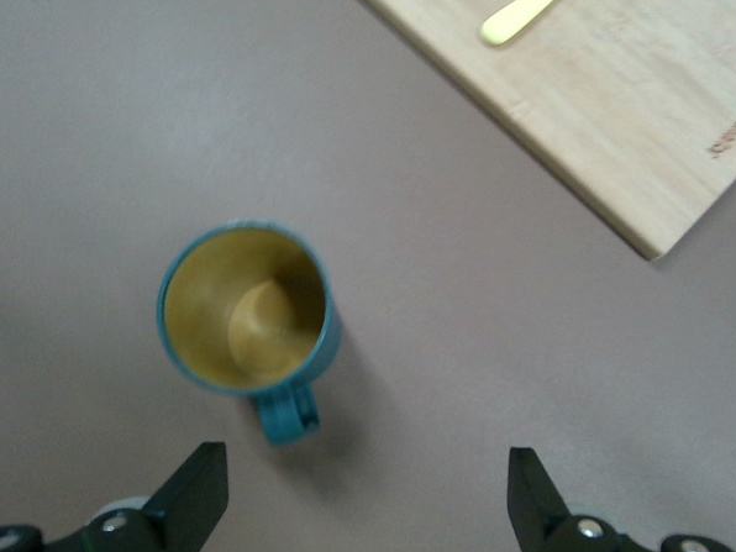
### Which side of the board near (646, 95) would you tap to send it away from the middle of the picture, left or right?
left

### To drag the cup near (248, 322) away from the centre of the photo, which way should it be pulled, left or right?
left

